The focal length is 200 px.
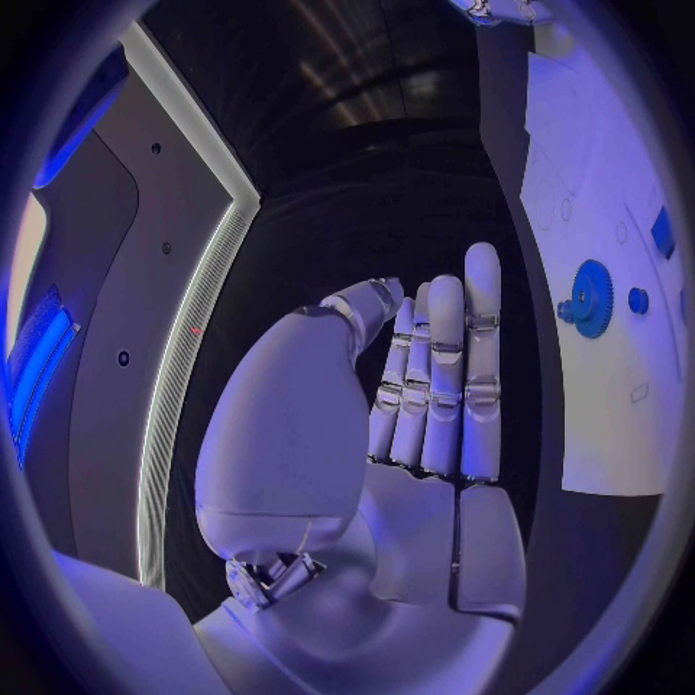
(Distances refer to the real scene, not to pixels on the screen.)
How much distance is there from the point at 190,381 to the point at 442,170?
5.855 feet

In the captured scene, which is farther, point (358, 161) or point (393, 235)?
point (358, 161)

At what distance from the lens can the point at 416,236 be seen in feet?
2.203

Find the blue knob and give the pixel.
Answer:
(590, 298)

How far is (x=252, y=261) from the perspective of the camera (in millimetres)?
1131

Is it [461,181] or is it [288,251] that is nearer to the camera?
[461,181]

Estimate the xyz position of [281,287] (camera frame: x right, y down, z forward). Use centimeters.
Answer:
(-33.6, -24.1, 91.4)

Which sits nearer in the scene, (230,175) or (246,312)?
(246,312)

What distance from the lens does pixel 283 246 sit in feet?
3.344

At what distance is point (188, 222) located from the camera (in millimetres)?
1126

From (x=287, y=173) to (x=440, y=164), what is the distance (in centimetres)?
117.0

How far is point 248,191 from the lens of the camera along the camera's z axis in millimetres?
1434

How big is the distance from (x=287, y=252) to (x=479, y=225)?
0.909m

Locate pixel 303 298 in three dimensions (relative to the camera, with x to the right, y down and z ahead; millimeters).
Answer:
(-202, -172, 825)

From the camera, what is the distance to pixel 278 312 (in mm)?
870

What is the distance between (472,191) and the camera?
61.7cm

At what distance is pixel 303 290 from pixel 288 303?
85mm

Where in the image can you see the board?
(594, 419)

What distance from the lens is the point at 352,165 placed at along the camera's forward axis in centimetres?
98.4
